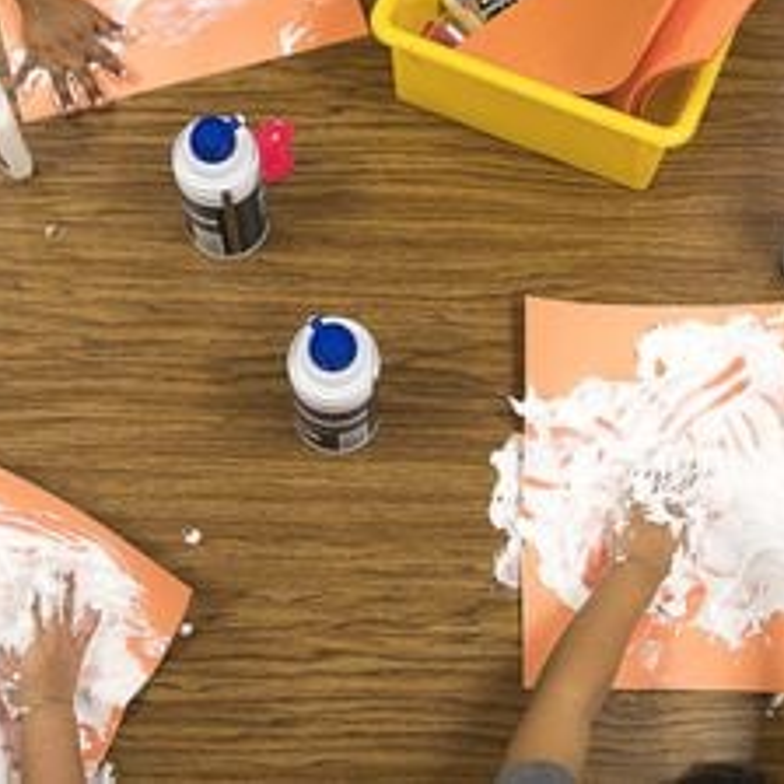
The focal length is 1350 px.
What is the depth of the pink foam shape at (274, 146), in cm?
96.8
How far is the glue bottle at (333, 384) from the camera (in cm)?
81.5
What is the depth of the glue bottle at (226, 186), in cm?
86.0
